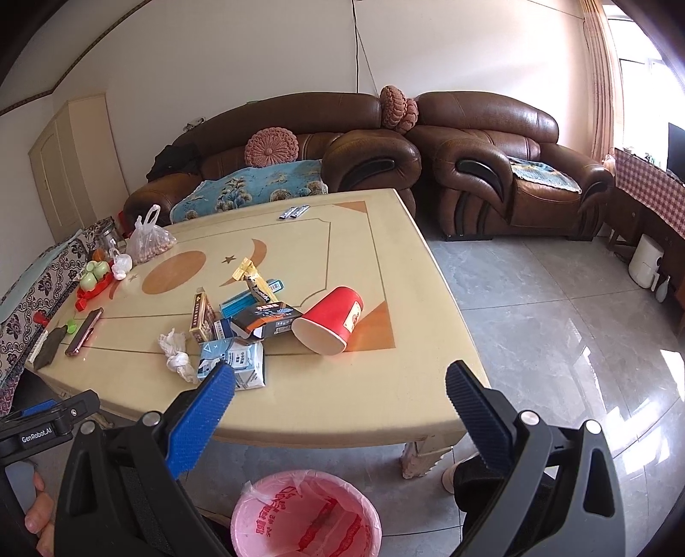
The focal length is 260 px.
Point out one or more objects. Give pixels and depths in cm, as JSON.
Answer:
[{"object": "matching armchair", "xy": [513, 171], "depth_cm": 112.5}, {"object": "blue floral cover", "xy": [256, 186], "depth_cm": 127.1}, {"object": "round pink cushion", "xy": [271, 148], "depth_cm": 147.5}, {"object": "brown leather sofa", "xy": [304, 143], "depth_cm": 153.6}, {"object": "glossy grey tiled floor", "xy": [556, 342], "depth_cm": 76.9}]

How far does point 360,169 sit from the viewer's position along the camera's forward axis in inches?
45.81

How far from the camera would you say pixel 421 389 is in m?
0.29

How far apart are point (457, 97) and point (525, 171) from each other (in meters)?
0.78

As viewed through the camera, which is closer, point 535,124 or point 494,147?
point 494,147

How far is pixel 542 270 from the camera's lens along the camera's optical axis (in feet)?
3.65

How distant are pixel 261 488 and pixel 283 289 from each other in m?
0.38

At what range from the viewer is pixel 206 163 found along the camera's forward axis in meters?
1.62

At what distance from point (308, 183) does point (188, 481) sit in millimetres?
1338

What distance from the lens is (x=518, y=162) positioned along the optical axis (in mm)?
1296

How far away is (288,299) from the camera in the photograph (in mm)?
456

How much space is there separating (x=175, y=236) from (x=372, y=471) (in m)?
0.99

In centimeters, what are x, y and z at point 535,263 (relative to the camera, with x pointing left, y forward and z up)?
(-109.9, 116.7, 14.7)

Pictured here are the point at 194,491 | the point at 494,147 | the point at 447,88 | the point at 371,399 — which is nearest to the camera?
the point at 371,399

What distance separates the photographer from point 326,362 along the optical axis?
34.4 cm

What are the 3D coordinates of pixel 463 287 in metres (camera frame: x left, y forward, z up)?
(-0.563, 1.097, 0.009)

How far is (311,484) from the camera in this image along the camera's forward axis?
1.310 ft

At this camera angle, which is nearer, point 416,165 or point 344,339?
point 344,339
